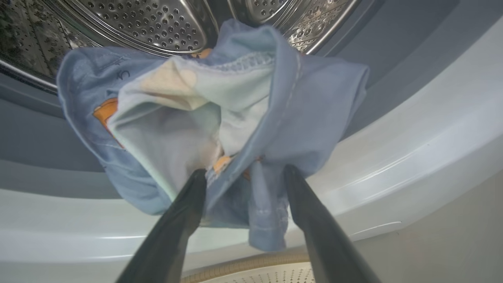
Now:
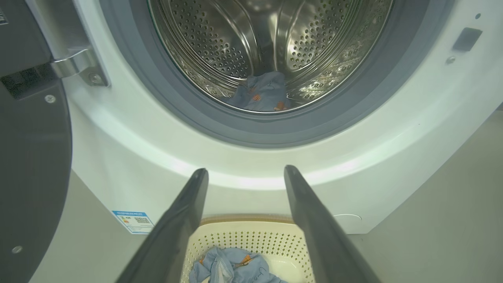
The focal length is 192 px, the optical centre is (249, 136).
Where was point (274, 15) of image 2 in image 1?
out of view
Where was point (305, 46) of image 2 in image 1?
out of view
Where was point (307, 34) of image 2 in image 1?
out of view
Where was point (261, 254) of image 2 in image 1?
out of view
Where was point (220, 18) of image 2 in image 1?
out of view
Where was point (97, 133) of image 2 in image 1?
out of view
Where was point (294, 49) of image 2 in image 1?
out of view
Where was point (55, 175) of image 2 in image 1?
out of view
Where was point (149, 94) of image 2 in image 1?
out of view
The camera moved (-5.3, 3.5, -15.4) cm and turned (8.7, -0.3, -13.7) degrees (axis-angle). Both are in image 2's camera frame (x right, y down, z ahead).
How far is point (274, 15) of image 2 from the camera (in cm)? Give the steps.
Same point in image 1: out of view, so can't triangulate
Depth ≈ 47.2 cm
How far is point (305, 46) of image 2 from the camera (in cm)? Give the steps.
Same point in image 1: out of view, so can't triangulate
Depth ≈ 52.9 cm
